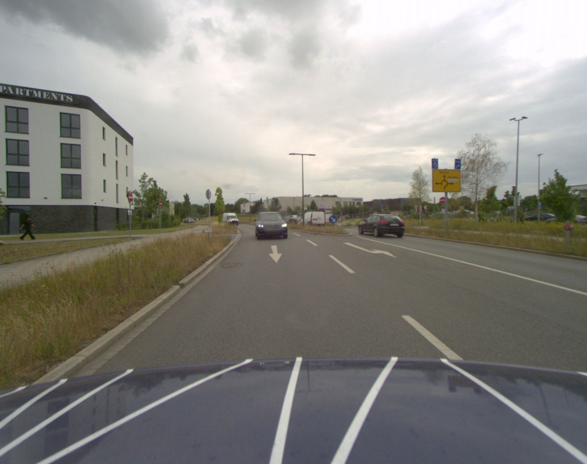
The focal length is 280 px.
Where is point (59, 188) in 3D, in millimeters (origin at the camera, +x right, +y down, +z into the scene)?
(-23976, -4461, 29312)

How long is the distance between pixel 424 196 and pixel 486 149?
9999 millimetres

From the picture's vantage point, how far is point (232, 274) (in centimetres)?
789

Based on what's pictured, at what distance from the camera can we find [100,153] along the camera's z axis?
32877 millimetres

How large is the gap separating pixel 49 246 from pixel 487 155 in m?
31.0

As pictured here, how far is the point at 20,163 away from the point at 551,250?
4103 cm

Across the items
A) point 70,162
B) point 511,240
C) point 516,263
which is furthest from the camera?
point 70,162

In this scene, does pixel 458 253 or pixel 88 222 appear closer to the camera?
pixel 458 253

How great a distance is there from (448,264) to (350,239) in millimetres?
8420

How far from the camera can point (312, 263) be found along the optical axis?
9221 millimetres

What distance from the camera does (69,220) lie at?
2980 cm

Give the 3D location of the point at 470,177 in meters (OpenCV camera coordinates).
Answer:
(14.80, -4.50, 22.94)

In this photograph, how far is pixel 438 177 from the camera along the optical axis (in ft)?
54.6

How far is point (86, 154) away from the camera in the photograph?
3010 centimetres

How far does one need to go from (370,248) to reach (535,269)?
590 cm

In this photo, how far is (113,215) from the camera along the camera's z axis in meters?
36.9

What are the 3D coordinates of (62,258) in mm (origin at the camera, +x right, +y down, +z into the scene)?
(-8261, 944, 10369)

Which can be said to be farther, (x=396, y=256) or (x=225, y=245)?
(x=225, y=245)

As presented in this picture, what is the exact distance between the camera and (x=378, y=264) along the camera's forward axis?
868cm

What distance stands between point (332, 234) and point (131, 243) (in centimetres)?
1183

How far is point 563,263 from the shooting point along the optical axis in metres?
8.73

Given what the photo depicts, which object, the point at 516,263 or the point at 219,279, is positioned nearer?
the point at 219,279

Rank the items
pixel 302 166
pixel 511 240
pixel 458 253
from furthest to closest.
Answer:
pixel 302 166 → pixel 511 240 → pixel 458 253
